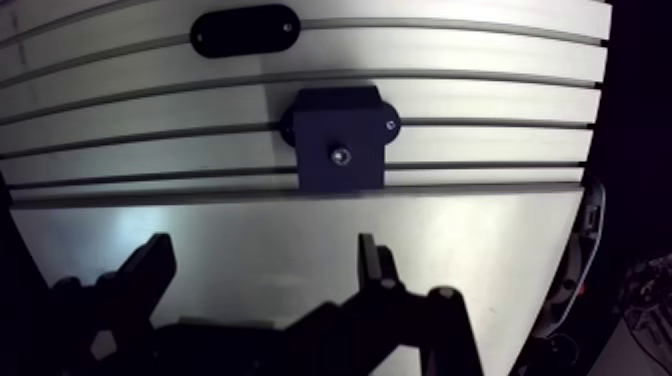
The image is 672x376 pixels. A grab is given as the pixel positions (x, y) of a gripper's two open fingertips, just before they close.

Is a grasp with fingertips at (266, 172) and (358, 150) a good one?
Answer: No

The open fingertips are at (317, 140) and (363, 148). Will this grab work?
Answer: No

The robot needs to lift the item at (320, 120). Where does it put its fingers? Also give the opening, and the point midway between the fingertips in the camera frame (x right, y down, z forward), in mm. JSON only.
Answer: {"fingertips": [[289, 141], [391, 138]], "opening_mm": 90, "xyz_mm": [7, -52, 337]}

